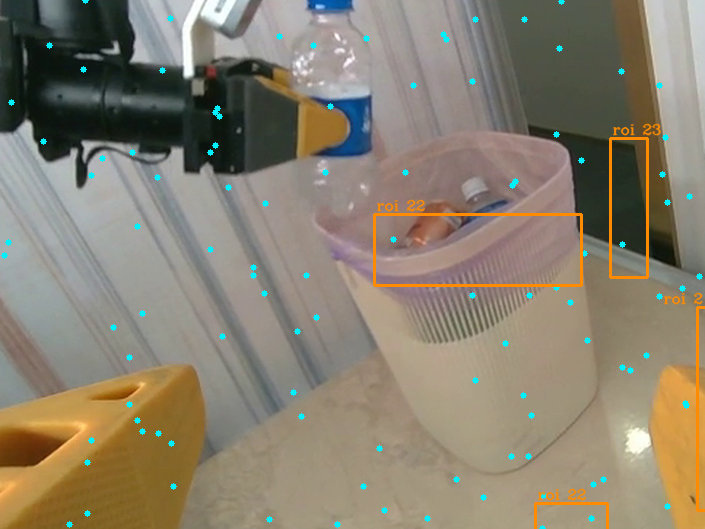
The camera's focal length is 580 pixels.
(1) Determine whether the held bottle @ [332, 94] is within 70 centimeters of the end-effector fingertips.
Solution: Yes
